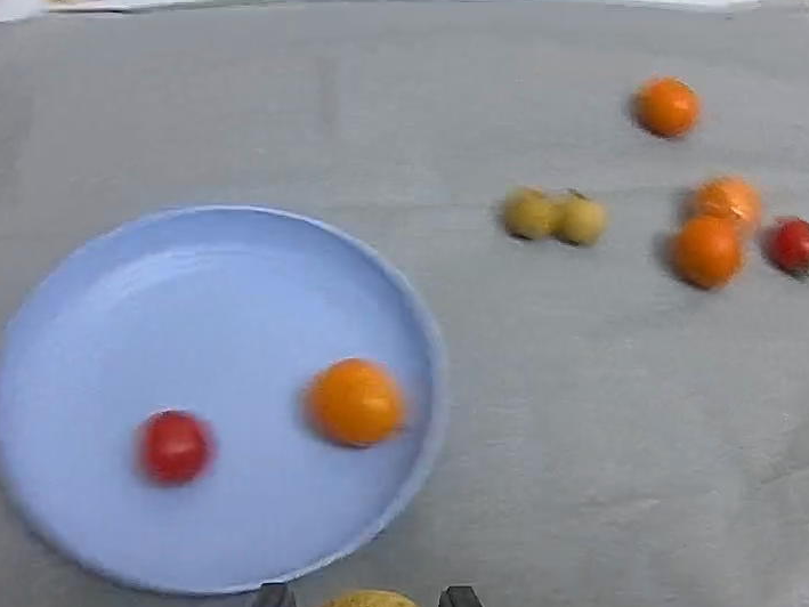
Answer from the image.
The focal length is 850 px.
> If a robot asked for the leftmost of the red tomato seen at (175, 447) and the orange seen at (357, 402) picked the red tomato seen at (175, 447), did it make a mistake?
no
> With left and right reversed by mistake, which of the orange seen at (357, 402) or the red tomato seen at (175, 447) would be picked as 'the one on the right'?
the red tomato
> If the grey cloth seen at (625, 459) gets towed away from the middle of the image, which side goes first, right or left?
right
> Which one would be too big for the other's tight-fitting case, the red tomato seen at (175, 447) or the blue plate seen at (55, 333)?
the blue plate
